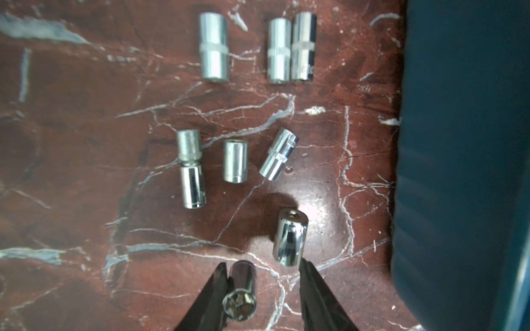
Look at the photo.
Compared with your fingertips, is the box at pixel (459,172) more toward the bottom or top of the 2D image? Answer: Top.
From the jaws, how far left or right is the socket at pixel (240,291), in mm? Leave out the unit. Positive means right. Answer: -11
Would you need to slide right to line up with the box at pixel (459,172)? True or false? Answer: True.
